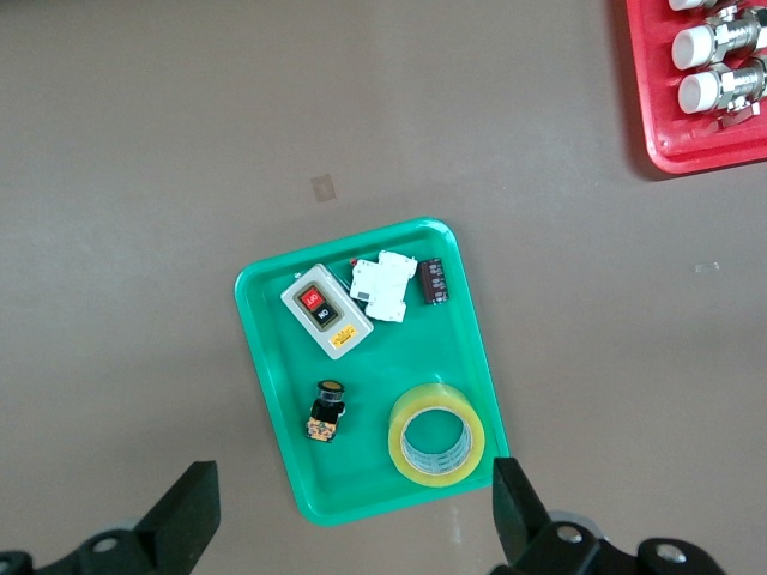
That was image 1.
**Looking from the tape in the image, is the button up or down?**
up

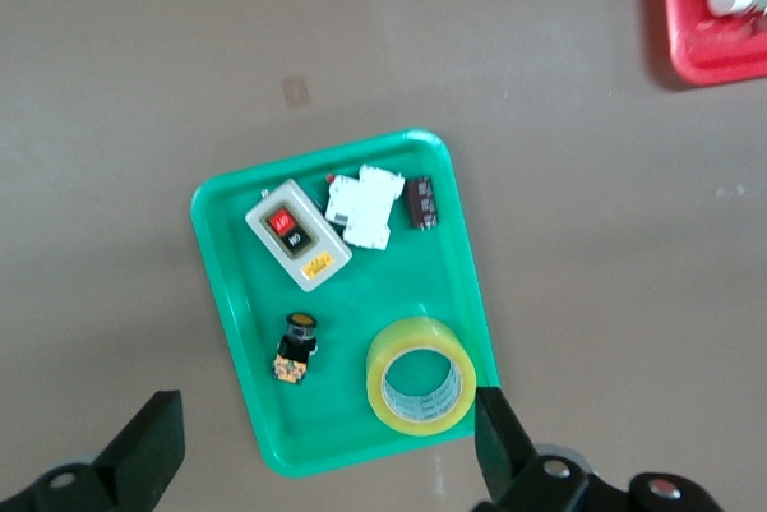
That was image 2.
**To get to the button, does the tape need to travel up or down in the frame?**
up

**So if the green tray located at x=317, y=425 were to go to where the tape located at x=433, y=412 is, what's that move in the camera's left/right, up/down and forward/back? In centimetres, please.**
12.4 cm to the right, 3.0 cm up, 3.8 cm back

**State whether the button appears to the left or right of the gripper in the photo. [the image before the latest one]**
left

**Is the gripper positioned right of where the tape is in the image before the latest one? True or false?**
false

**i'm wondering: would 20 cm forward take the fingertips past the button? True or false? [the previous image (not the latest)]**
false

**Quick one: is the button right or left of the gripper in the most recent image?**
left

